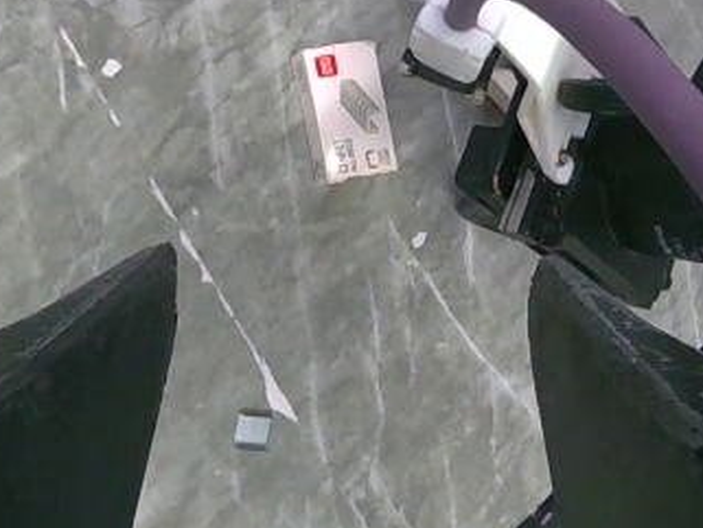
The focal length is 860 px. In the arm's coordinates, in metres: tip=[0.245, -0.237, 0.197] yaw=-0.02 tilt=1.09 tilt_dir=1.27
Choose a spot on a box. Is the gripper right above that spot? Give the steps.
Box: at (340, 84)
Spot straight below the gripper: (135, 277)
Offset right in the image ≈ 0.071 m
Offset up in the image ≈ 0.075 m
Image right, in the arm's axes = (cos(yaw), sin(yaw)) = (cos(-0.02), sin(-0.02)) = (1.000, -0.020)
Image up, in the arm's axes = (-sin(yaw), cos(yaw)) = (0.020, 1.000)
Move = offset right × image right + offset up × image up = 0.071 × (1.000, -0.020) + 0.075 × (0.020, 1.000) = (0.072, 0.074) m
Goal = tip + move = (0.245, -0.237) + (0.072, 0.074) = (0.317, -0.163) m
Distance to move = √(0.072² + 0.074²) = 0.103 m
Lined up (within 0.02 m)? 0.103 ≥ 0.02, so no
